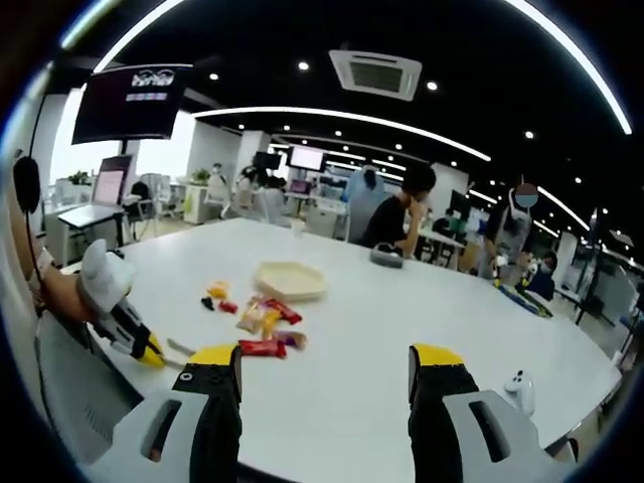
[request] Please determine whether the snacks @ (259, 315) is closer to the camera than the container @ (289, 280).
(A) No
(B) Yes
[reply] B
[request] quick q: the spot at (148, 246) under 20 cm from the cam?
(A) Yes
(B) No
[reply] B
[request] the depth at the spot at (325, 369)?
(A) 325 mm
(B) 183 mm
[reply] A
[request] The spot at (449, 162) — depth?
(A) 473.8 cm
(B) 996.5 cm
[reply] A
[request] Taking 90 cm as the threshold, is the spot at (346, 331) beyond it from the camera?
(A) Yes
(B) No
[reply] B
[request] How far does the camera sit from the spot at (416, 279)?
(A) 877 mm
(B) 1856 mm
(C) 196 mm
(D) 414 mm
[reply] A
